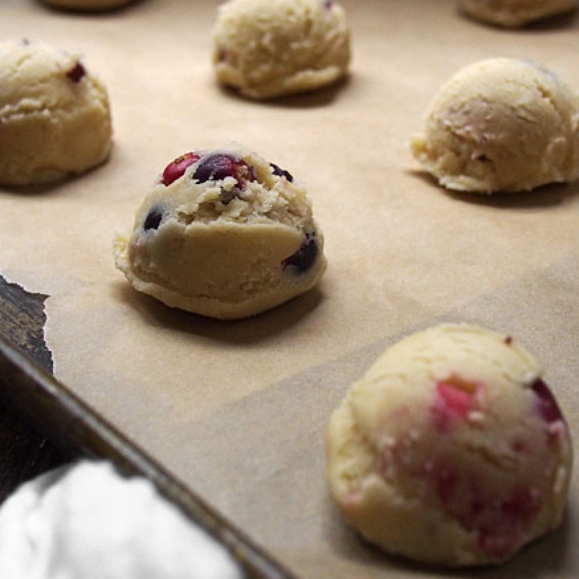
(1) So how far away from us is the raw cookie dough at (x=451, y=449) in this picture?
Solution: 39.8 cm
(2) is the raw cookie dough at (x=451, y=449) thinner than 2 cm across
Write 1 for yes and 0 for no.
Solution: 0
